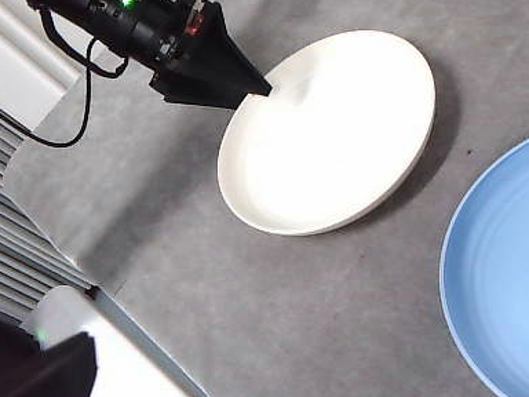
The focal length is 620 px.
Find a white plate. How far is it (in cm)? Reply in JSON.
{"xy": [318, 150], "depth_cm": 52.5}
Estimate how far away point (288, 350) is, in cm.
44.5
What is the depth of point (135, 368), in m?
0.507
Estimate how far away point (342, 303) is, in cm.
44.3
